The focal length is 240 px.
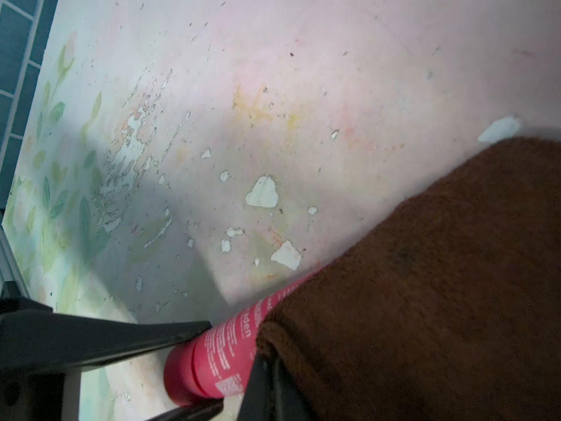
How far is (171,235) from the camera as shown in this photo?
0.540 ft

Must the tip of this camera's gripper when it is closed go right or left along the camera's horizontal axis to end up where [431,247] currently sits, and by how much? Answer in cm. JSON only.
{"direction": "right", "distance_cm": 5.8}

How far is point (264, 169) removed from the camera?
0.441 ft

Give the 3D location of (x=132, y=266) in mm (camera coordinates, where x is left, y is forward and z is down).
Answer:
(122, 184, 43)

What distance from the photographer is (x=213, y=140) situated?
15.6 cm

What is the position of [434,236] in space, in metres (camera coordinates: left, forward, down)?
(-0.053, 0.087, 0.009)

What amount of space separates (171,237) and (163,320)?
0.179 ft

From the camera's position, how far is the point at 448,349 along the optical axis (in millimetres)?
78

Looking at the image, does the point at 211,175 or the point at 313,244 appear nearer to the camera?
the point at 313,244

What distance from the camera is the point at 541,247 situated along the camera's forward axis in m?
0.08

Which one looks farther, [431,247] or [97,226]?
[97,226]

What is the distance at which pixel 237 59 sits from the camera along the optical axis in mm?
154

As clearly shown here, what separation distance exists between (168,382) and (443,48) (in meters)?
0.19

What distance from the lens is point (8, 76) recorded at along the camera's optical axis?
1.229ft

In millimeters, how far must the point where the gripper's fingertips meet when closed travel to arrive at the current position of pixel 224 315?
51

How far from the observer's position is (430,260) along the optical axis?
0.09 meters

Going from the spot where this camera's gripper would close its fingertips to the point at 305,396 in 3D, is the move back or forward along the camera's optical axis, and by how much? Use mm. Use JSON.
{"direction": "back", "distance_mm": 27}

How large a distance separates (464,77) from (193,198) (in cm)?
15.0

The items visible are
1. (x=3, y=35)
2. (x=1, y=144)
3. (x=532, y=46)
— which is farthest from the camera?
(x=1, y=144)

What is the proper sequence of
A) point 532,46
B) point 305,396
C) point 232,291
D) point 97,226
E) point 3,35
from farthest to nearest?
1. point 3,35
2. point 97,226
3. point 232,291
4. point 532,46
5. point 305,396

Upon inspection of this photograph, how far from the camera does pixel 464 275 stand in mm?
81

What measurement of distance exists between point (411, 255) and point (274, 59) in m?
0.12

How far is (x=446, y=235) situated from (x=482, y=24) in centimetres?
7.7

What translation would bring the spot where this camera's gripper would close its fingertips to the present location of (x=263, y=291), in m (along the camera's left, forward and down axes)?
(0.004, 0.033, -0.012)

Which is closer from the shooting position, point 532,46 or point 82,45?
point 532,46

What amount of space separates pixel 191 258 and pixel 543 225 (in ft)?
0.53

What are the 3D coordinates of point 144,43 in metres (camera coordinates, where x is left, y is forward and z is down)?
(0.124, 0.209, -0.141)
